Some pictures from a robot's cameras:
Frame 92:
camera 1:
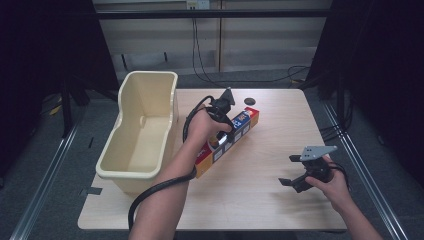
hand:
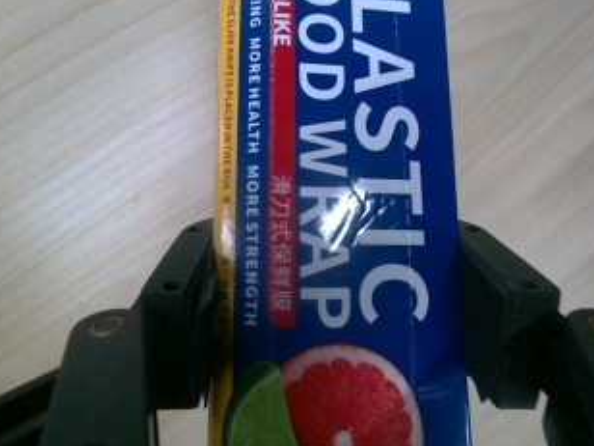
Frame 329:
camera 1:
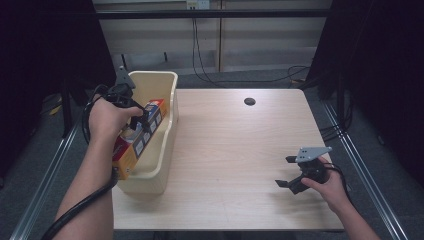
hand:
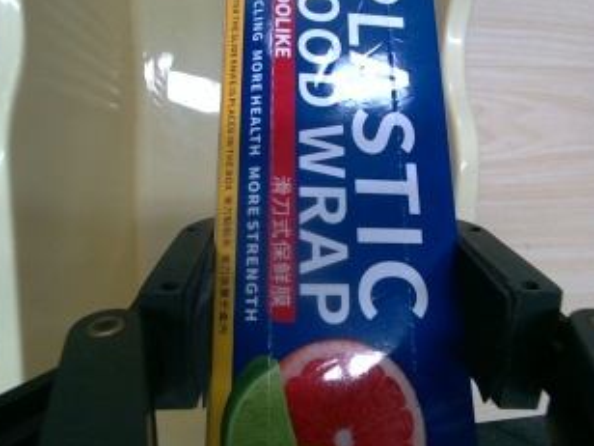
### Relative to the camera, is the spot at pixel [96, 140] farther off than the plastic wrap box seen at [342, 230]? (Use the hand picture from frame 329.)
yes

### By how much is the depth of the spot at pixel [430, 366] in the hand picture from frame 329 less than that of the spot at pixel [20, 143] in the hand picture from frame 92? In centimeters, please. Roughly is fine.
10 centimetres

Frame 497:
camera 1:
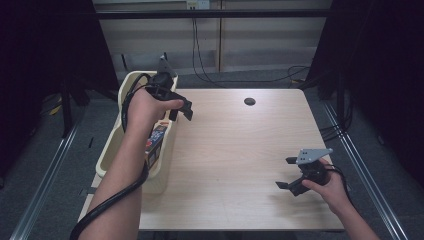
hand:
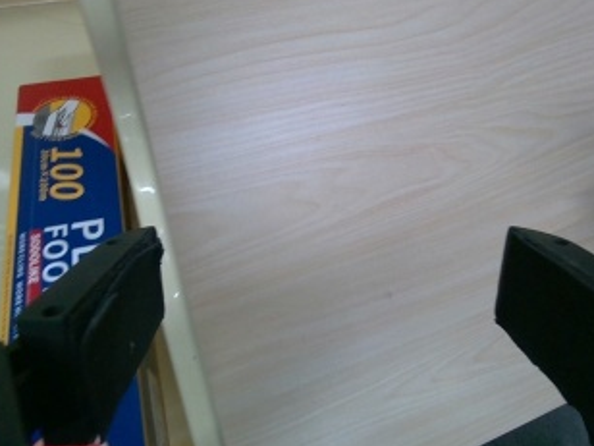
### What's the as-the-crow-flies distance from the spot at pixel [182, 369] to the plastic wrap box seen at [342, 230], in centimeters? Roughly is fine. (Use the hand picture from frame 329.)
4 centimetres

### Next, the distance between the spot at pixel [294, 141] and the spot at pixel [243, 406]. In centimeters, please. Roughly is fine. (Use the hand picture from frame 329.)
5 centimetres

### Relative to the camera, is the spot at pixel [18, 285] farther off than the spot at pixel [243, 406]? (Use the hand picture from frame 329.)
yes

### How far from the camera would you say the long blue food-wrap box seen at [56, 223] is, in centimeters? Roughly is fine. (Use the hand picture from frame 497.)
19 centimetres

